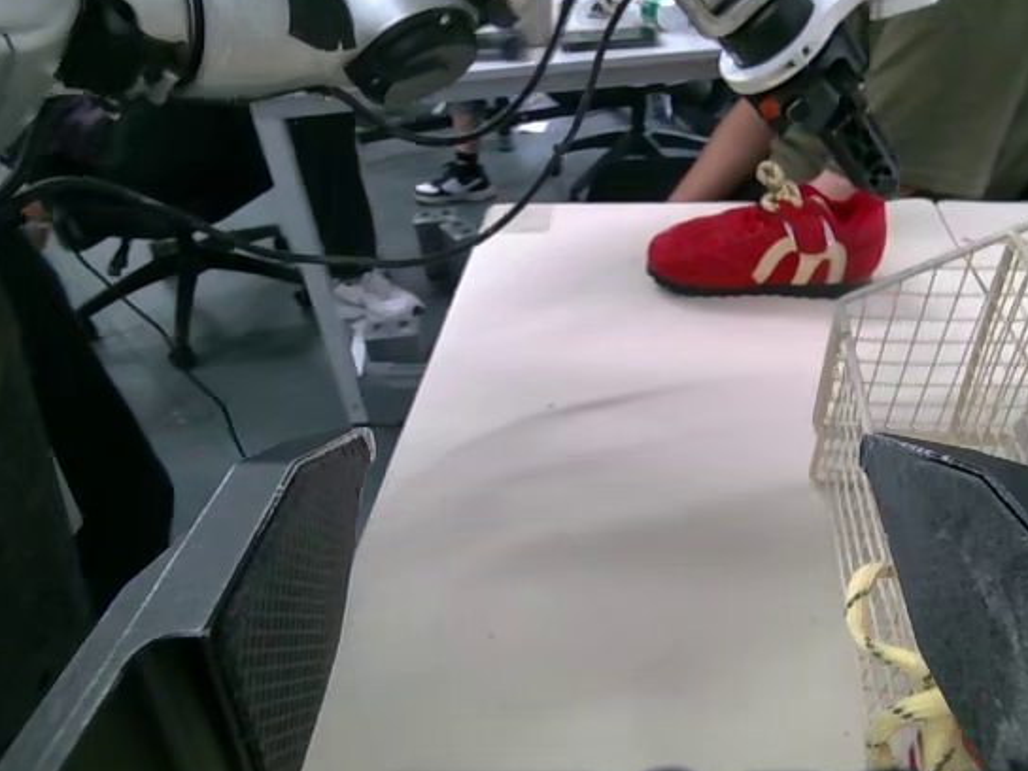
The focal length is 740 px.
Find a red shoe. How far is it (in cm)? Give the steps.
Position in the image: (800, 242)
Edge pixels: (674, 227), (885, 231)
Size in the image = sqrt((885 - 674)^2 + (231 - 227)^2) = 211 px
True size: about 14.1 cm
Distance = focal length * true size / size in the image = 740 * 14.1 / 211 = 49.5 cm
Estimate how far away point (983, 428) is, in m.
0.361
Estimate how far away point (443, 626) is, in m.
0.322
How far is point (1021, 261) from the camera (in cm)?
29.6
